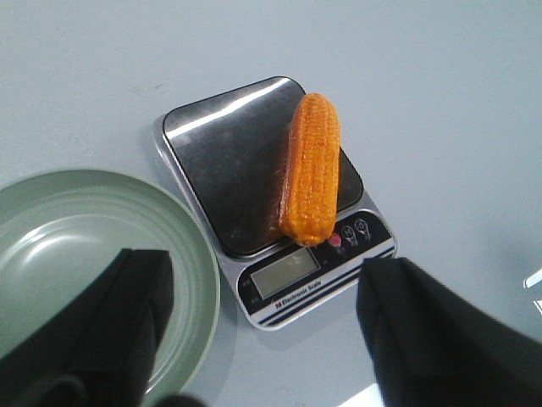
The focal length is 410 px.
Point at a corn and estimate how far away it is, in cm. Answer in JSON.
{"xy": [307, 216], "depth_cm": 29.3}
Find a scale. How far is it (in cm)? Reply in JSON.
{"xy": [223, 143], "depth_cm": 34.7}
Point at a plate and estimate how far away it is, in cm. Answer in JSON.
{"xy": [66, 220], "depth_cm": 32.3}
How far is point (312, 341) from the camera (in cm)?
33.3
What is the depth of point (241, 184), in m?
0.335
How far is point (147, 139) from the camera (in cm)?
37.8
